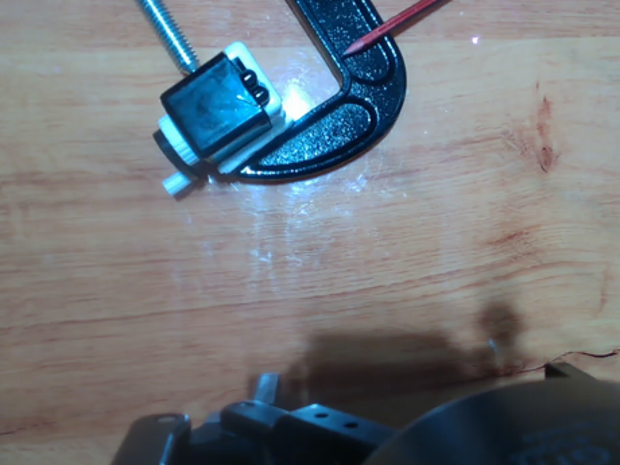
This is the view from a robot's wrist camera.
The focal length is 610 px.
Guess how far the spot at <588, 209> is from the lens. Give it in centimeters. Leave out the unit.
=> 42.8
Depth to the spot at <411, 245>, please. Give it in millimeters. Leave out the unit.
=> 427
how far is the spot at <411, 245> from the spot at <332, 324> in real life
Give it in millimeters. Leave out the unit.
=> 78
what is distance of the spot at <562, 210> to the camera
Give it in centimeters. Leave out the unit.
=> 42.8
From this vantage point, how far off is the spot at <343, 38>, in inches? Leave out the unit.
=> 16.2
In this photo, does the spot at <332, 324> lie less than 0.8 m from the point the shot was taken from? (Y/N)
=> Y
